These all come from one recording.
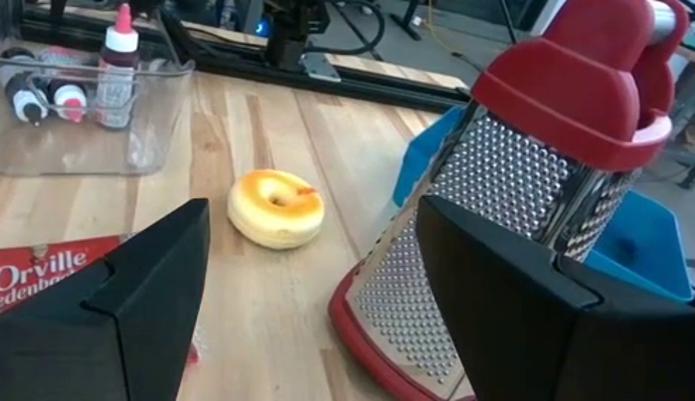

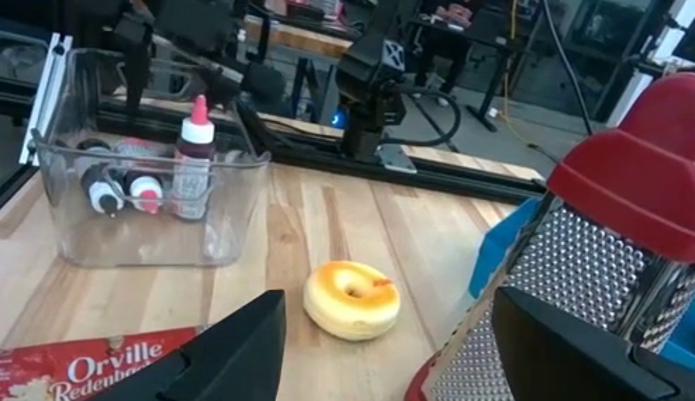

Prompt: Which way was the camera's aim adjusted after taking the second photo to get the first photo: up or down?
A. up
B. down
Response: B

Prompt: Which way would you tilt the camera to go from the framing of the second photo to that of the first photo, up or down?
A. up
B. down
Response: B

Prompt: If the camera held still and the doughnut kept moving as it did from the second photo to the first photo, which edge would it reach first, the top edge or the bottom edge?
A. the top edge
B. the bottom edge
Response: A

